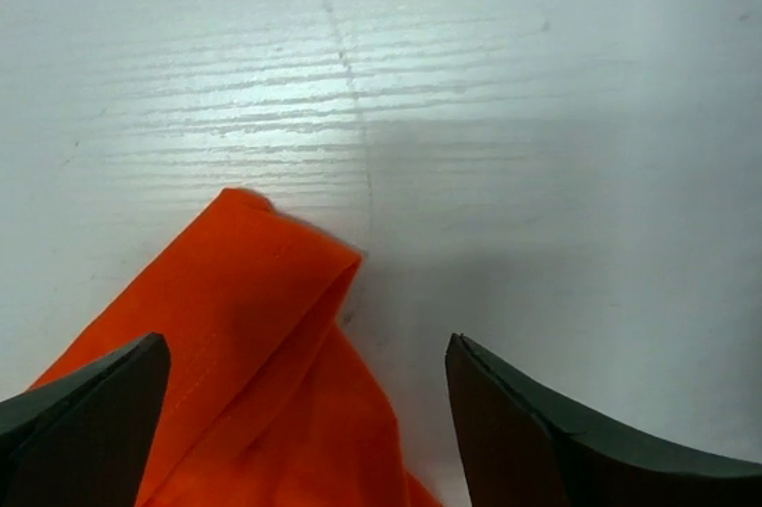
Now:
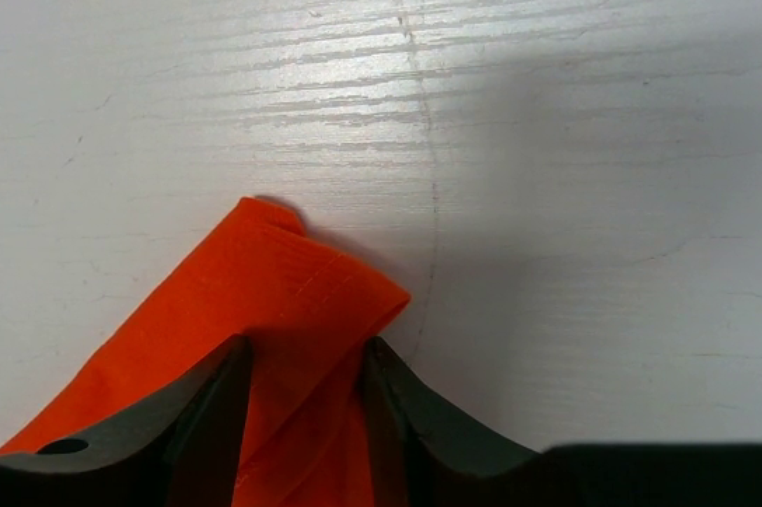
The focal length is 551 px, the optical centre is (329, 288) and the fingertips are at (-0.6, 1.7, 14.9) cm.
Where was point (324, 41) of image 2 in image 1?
[283, 69]
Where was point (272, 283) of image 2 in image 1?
[251, 255]
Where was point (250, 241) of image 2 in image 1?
[232, 222]
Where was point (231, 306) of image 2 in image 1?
[216, 275]
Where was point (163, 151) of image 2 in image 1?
[151, 153]
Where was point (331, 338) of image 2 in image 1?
[295, 294]
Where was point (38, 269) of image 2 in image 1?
[32, 257]
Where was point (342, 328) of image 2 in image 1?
[304, 286]
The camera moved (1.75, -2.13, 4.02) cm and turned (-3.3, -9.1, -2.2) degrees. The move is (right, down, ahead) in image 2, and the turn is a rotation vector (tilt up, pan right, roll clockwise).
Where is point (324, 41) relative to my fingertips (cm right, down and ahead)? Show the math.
Same point in image 1: (283, 69)
Lens distortion: small
Without the rotation = (283, 69) rotated by (3.3, 9.1, 2.2) degrees = (380, 31)
Parallax in x = 380 - 324 = 56 px
Pixels from centre = 380 - 329 = 51 px
Depth = (focal length · move right - pixels from centre · move ahead) / parallax = (551 · 1.75 - 51 · 4.02) / 56 = (964.25 - 205.02) / 56 = 759.23 / 56 = 13.6 cm
Right of the camera = (x - centre x) · depth / focal length = (324 - 329) · 13.6 / 551 = -0.1 cm
Down from the camera = (y - centre y) · depth / focal length = (41 - 288) · 13.6 / 551 = -6.1 cm
Offset = (right, down, depth) - fingertips = (-0.1, -6.1, 13.6) - (-0.6, 1.7, 14.9) = (0.5, -7.8, -1.3) cm
Between the fingers? no
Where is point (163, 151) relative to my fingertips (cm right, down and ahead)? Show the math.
Same point in image 1: (151, 153)
Lens distortion: small
Without the rotation = (151, 153) rotated by (3.3, 9.1, 2.2) degrees = (247, 119)
Parallax in x = 247 - 163 = 84 px
Pixels from centre = 247 - 329 = -82 px
Depth = (focal length · move right - pixels from centre · move ahead) / parallax = (551 · 1.75 - (-82) · 4.02) / 84 = (964.25 - (-329.64)) / 84 = 1293.89 / 84 = 15.4 cm
Right of the camera = (x - centre x) · depth / focal length = (163 - 329) · 15.4 / 551 = -4.6 cm
Down from the camera = (y - centre y) · depth / focal length = (151 - 288) · 15.4 / 551 = -3.8 cm
Offset = (right, down, depth) - fingertips = (-4.6, -3.8, 15.4) - (-0.6, 1.7, 14.9) = (-4.0, -5.5, 0.5) cm
Between the fingers? no
